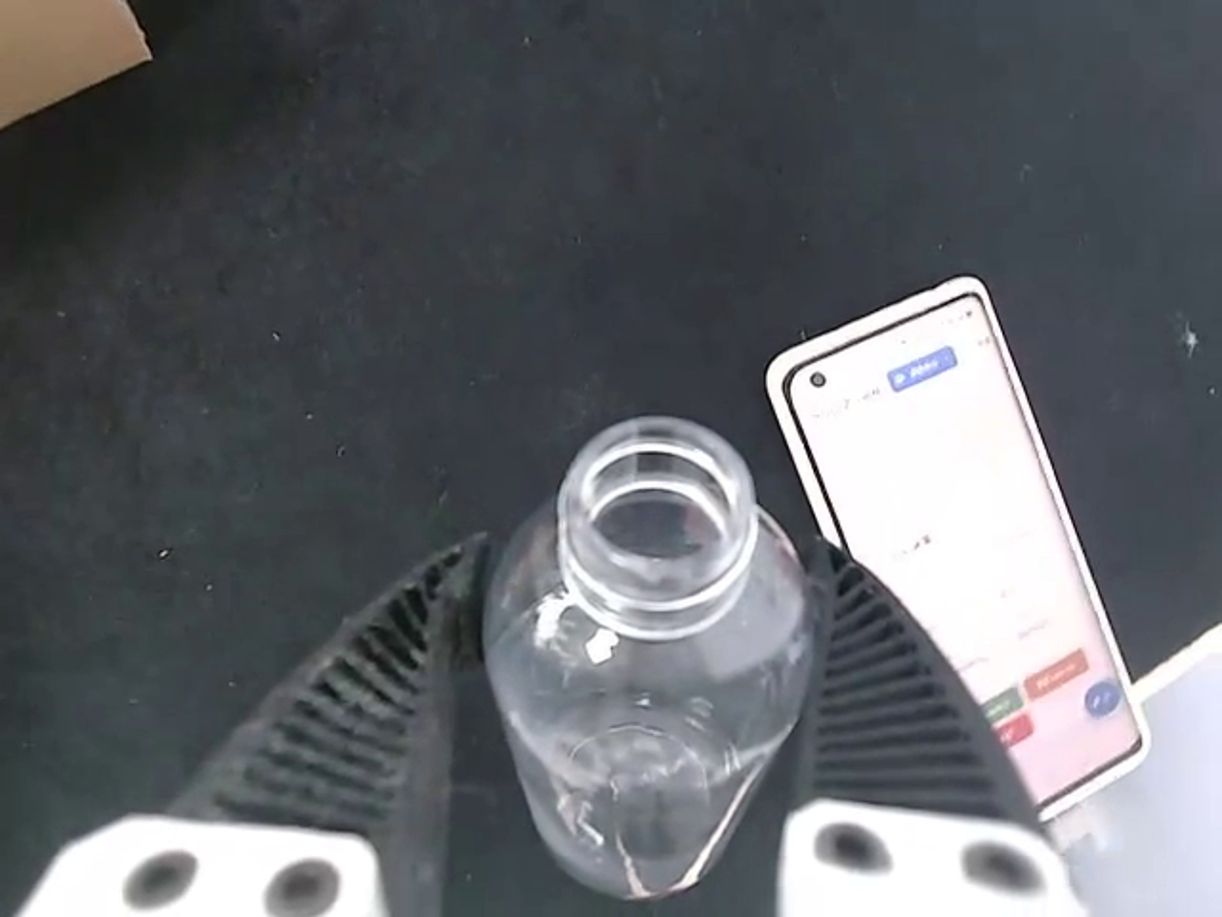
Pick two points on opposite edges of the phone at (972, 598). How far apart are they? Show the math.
Actual size ≈ 16.1 cm
Opposite edges: (868, 317), (1053, 815)
Size in the image = √((1053 - 868)² + (815 - 317)²) = 531 px
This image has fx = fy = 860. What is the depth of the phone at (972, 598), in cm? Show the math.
Depth = focal length × actual size / size in the image = 860 × 16.1 / 531 = 26.1 cm
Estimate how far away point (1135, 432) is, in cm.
27.1
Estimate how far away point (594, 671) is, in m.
0.11
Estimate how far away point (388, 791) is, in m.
0.09
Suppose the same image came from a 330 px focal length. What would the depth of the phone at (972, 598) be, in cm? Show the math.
Depth = focal length × actual size / size in the image = 330 × 16.1 / 531 = 10.0 cm
